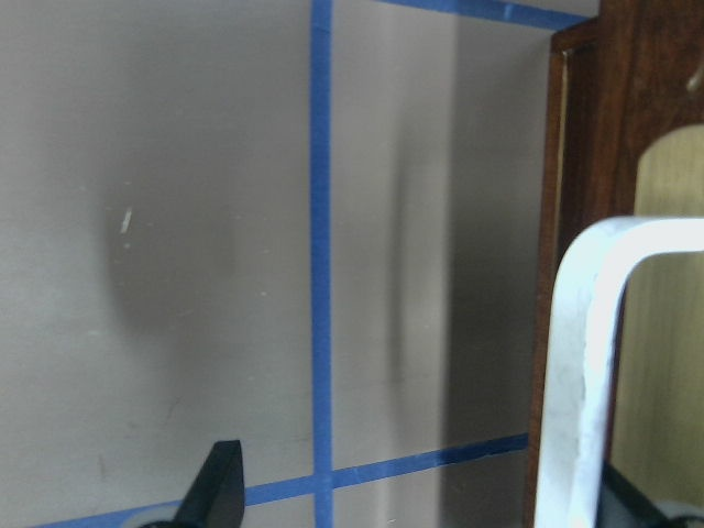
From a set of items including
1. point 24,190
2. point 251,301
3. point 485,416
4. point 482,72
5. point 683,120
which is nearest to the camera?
point 683,120

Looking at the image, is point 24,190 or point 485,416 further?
point 485,416

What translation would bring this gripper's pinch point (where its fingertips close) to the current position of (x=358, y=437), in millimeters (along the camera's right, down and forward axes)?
(-11, 33, 108)

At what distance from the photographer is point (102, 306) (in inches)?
8.46

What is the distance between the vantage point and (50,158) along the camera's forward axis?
200 mm

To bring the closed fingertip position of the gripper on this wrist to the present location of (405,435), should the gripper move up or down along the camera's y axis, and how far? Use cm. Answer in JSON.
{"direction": "down", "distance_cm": 3.5}

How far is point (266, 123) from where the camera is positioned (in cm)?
22.8

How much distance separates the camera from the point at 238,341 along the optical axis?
23.8cm

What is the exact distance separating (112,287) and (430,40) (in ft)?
0.615

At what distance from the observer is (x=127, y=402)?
0.224m

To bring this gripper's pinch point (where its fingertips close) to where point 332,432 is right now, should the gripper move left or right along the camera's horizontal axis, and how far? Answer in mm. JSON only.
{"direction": "left", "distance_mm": 24}

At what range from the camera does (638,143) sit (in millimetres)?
190

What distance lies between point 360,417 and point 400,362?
3.6 cm

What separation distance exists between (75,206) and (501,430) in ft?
0.830

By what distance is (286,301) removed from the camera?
0.799 feet

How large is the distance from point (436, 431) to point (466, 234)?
0.364 feet

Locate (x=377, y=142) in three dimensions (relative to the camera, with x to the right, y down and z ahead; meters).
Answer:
(0.011, -0.060, 0.249)

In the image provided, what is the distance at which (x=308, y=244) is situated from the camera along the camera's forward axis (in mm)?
243

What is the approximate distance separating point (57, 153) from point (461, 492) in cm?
27.0

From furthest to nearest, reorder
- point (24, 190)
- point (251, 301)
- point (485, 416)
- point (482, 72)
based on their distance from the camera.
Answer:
1. point (485, 416)
2. point (482, 72)
3. point (251, 301)
4. point (24, 190)

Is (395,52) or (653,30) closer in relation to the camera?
(653,30)

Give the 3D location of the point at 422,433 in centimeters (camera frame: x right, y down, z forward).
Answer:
(3.8, 9.3, 28.3)

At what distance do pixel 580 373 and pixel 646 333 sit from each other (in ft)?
0.174

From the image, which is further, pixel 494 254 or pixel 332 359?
pixel 494 254

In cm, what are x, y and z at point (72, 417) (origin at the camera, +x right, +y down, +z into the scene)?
(-12.0, 6.4, 21.7)

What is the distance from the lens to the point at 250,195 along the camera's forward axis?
23.0 centimetres

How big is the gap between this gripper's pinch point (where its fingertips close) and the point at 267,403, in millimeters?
103
